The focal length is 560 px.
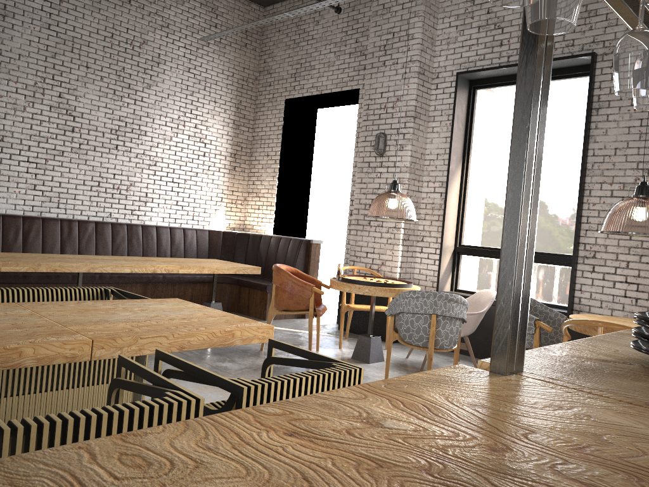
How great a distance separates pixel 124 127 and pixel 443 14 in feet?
15.1

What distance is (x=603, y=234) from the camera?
5593 millimetres

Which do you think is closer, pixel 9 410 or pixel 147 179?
pixel 9 410

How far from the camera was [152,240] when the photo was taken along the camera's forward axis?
7.87 metres

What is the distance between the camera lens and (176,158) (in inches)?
339

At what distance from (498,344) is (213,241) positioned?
25.2 feet

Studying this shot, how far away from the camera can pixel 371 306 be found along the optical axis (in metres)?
5.82

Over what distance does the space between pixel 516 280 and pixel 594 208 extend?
5.09 metres

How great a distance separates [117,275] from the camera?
7.02 m

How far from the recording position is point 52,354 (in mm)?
2233

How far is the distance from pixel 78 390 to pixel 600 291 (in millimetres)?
4771

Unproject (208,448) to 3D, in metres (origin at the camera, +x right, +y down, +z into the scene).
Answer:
(-0.13, 0.25, 0.65)

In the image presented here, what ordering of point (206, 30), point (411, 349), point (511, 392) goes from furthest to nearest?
point (206, 30) → point (411, 349) → point (511, 392)

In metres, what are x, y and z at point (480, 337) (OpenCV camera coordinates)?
(1.78, 1.20, 6.41)

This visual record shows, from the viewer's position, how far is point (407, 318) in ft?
14.7

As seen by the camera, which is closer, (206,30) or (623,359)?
(623,359)

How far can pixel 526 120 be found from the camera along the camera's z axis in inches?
45.4

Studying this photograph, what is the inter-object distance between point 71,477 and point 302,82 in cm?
866

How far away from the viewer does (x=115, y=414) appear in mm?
1624

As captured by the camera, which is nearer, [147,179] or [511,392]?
[511,392]

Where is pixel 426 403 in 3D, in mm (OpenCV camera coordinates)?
(165, 277, 906)

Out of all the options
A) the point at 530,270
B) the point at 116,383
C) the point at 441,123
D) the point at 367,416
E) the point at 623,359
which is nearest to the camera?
the point at 367,416

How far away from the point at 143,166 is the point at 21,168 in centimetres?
165
